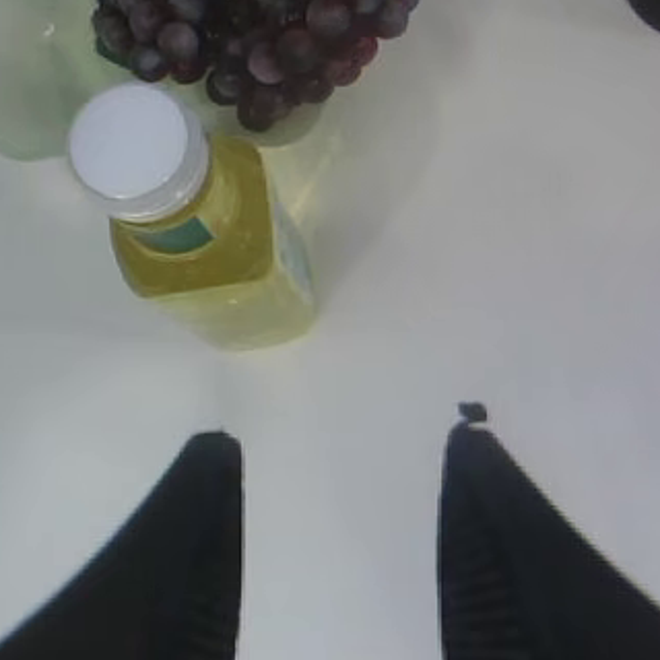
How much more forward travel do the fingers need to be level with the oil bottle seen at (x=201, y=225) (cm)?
22.0cm
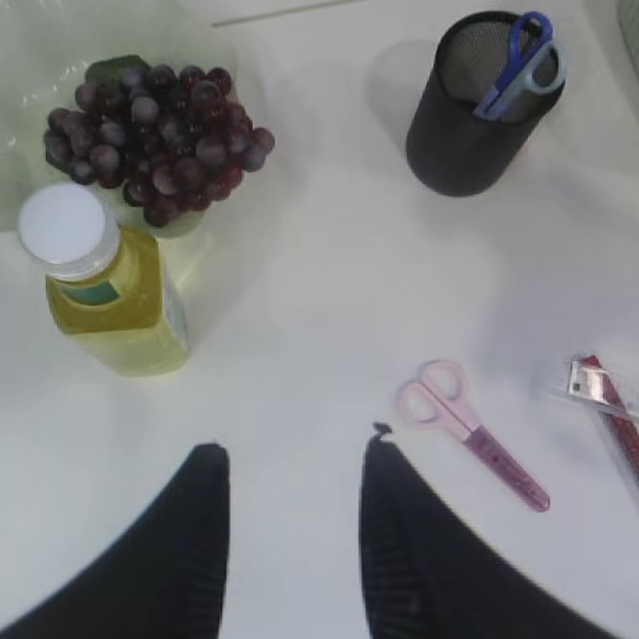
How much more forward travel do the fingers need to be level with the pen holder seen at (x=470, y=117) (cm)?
34.1cm
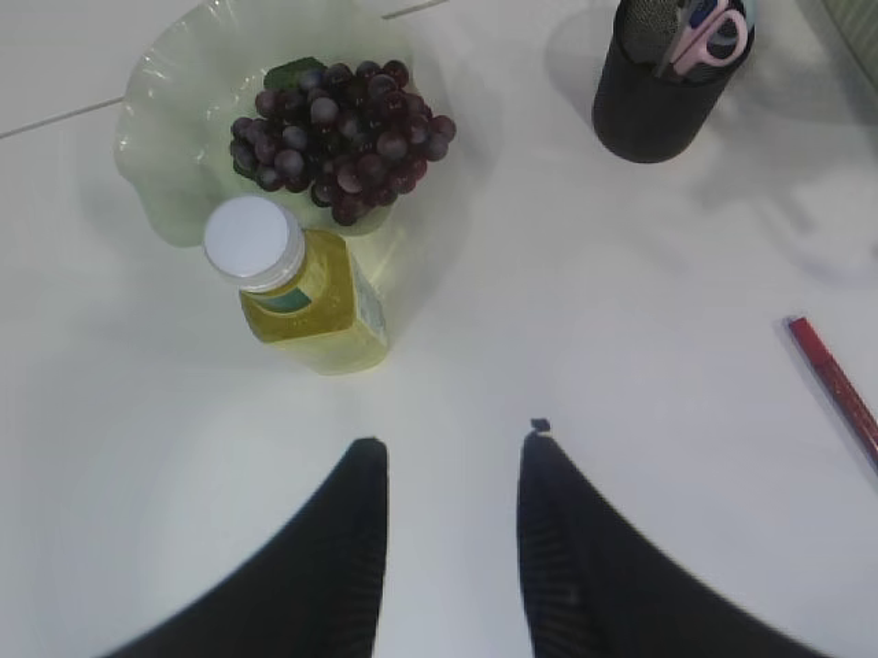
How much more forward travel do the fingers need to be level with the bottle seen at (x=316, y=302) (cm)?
22.2cm
